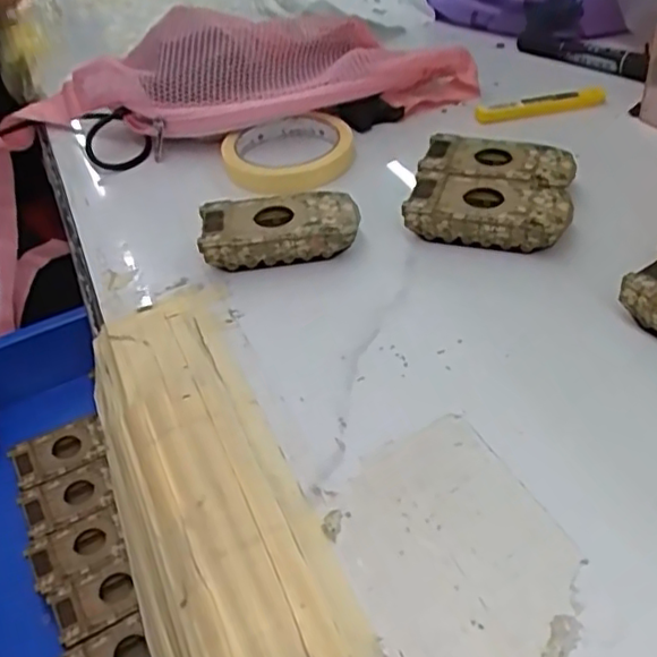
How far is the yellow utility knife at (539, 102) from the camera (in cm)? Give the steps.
Edge pixels: (475, 116), (605, 94)
Actual size across the line of sight ≈ 10.4 cm
Size in the image = √((605 - 475)² + (116 - 94)²) = 132 px
Focal length ≈ 690 px
Depth = focal length × actual size / size in the image = 690 × 10.4 / 132 = 54.4 cm
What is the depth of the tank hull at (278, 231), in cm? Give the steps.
Edge pixels: (198, 239), (359, 223)
Actual size across the line of sight ≈ 10.2 cm
Size in the image = √((359 - 198)² + (239 - 223)²) = 162 px
Depth = focal length × actual size / size in the image = 690 × 10.2 / 162 = 43.4 cm
